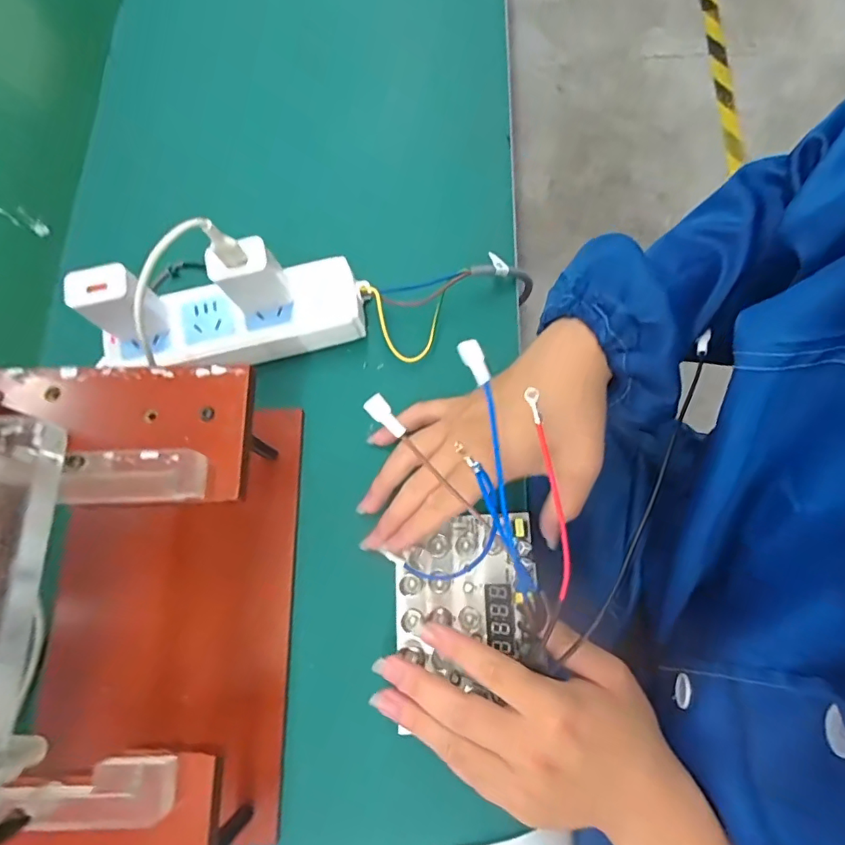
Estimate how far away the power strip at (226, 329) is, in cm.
35.4
